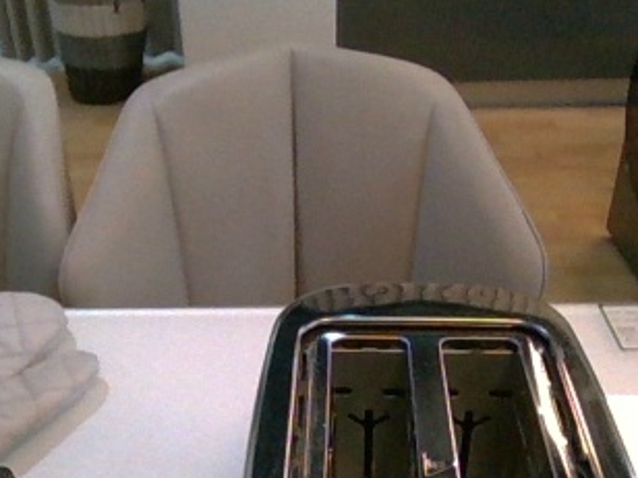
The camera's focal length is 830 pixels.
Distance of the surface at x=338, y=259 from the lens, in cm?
Its depth is about 91.4 centimeters.
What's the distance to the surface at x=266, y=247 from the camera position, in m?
It's about 0.905 meters away.
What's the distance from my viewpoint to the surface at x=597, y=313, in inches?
It's about 29.8 inches away.
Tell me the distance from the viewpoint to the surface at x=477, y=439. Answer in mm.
Looks like 423 millimeters.
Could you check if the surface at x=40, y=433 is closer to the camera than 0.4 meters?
No.
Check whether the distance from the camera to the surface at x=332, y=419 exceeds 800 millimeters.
No.
